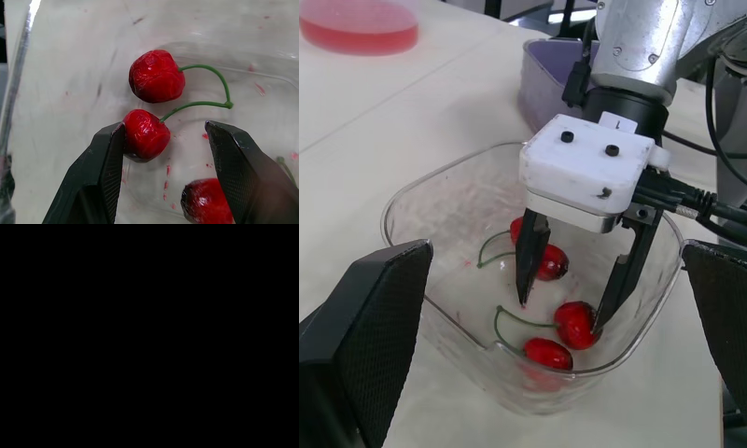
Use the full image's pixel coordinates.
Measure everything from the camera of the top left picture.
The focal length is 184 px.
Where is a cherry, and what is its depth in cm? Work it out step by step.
Pixel: (145, 134)
Opposite edges: (124, 124), (163, 150)
Span in the image = sqrt((163 - 124)^2 + (150 - 124)^2) = 47 px
True span ≈ 2.8 cm
Depth = focal length * true span / span in the image = 184 * 2.8 / 47 = 11.0 cm
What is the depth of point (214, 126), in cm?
9.7
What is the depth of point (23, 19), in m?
0.141
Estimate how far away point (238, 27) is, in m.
0.109
